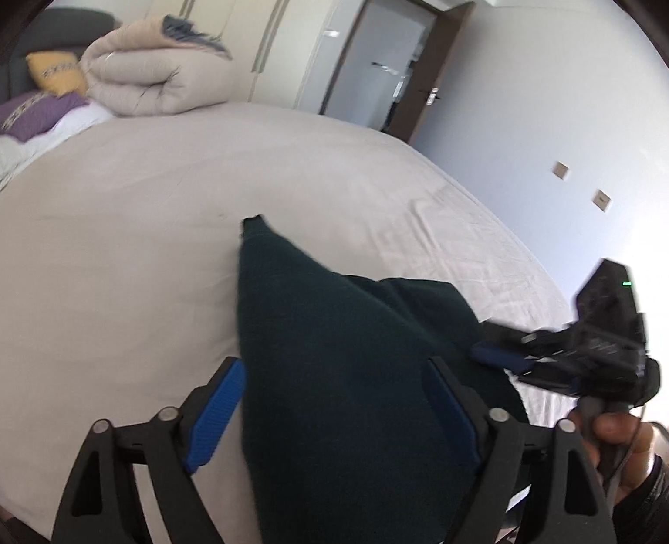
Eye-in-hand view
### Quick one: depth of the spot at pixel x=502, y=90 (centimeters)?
It's roughly 132.2 cm from the lens.

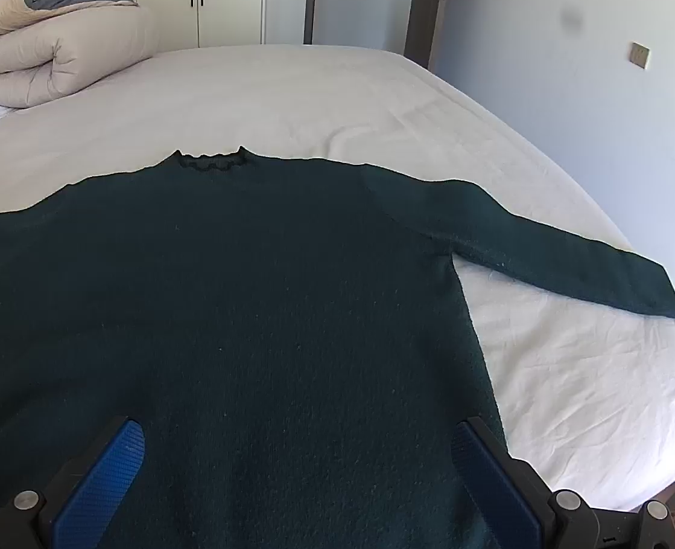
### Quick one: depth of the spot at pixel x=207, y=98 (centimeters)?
It's roughly 87.0 cm from the lens.

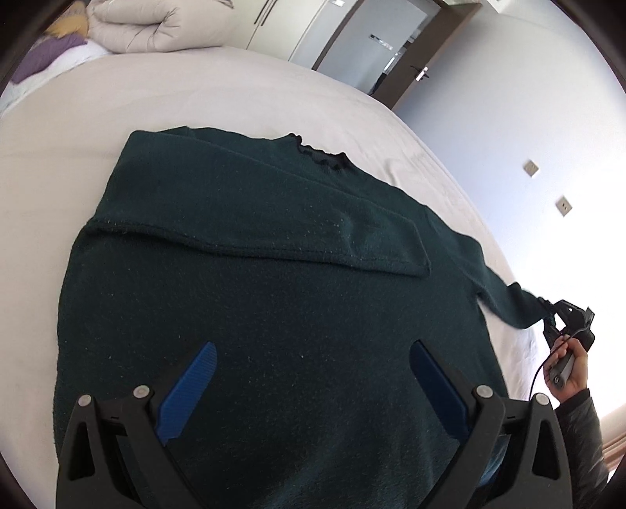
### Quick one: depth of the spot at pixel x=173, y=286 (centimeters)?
It's roughly 13.4 cm from the lens.

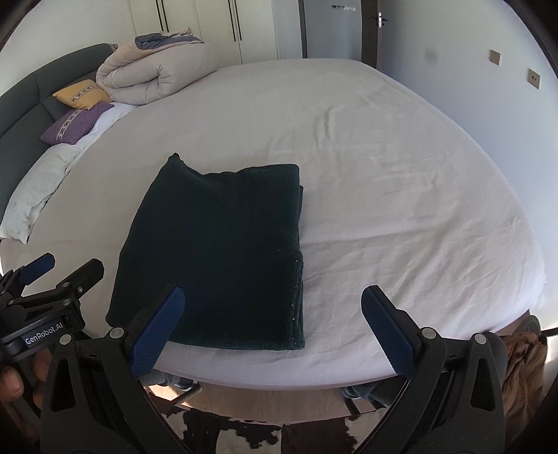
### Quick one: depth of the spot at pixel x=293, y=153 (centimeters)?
It's roughly 42.6 cm from the lens.

